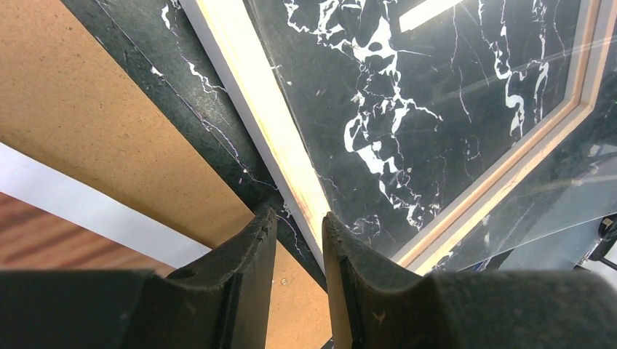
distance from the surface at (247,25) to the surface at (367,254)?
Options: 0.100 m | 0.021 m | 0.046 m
0.100 m
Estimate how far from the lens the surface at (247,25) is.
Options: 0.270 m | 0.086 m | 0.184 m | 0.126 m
0.126 m
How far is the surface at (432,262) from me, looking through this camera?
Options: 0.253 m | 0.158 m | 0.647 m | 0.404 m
0.253 m
